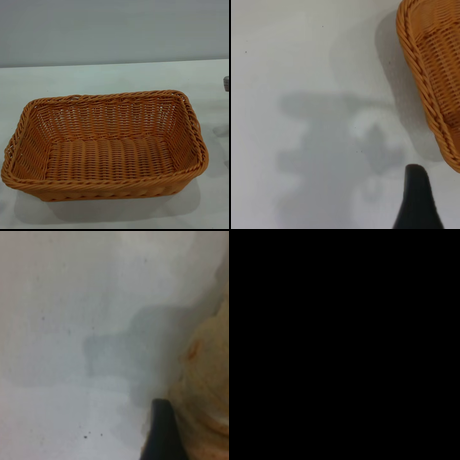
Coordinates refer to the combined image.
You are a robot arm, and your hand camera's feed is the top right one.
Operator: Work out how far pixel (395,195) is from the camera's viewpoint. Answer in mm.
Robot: 396 mm
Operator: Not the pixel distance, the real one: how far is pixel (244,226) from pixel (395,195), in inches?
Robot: 7.5 in
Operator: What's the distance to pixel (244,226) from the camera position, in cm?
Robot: 38.9 cm
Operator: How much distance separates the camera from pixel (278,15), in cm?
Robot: 38.8 cm
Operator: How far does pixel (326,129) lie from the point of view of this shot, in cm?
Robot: 39.3 cm
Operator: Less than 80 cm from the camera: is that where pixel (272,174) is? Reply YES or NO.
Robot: YES
